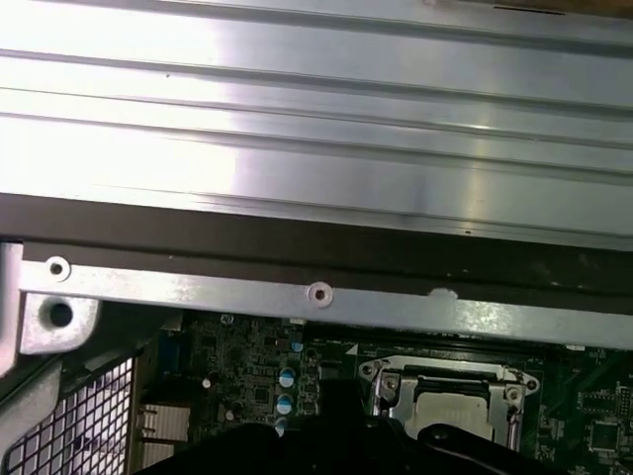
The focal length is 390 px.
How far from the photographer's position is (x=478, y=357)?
0.721 feet

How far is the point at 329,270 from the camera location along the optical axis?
0.239 ft

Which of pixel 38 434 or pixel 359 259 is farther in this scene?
pixel 38 434

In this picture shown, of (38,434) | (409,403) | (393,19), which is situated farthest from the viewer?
(393,19)

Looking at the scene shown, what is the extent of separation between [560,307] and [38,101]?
29.7 cm

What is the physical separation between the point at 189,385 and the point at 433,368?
13.6 centimetres

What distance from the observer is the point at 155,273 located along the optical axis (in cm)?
7.3

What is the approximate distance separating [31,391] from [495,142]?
10.02 inches

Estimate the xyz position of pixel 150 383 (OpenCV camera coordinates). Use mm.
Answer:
(-85, 74, 203)

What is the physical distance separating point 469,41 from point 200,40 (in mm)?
168

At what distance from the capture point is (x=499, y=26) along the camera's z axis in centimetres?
24.3

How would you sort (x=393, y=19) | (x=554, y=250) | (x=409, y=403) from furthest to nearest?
(x=393, y=19) → (x=409, y=403) → (x=554, y=250)

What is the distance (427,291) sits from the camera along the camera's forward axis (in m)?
0.07

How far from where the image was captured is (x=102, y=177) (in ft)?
0.80

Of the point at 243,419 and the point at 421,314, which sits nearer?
the point at 421,314

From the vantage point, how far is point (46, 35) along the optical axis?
24.5cm

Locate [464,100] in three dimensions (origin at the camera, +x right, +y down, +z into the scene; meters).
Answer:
(0.093, -0.088, 0.243)

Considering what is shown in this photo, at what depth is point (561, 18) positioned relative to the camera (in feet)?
0.79

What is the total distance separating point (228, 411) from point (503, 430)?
153 mm

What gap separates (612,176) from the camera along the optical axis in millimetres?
243

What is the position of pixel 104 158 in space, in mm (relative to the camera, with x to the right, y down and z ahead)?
(-132, -52, 245)

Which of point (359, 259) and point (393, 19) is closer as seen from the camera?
point (359, 259)

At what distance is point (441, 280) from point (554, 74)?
23.7 cm
